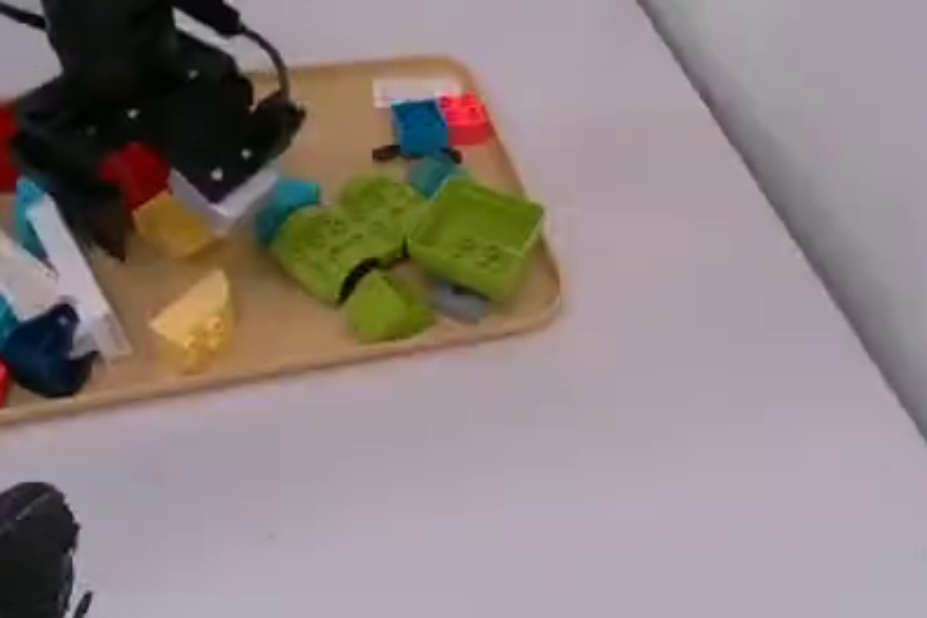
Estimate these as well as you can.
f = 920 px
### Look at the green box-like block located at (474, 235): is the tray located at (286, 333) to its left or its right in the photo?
left

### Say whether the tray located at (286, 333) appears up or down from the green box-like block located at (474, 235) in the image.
down

